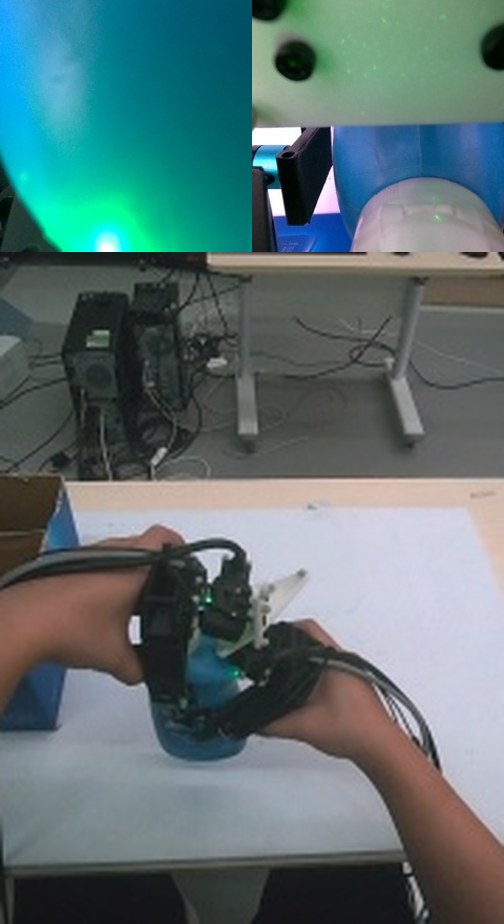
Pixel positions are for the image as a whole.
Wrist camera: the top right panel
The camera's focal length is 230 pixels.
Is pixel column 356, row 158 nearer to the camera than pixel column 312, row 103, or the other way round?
pixel column 312, row 103
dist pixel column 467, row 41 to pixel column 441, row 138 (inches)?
1.4
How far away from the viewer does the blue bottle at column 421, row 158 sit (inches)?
2.9
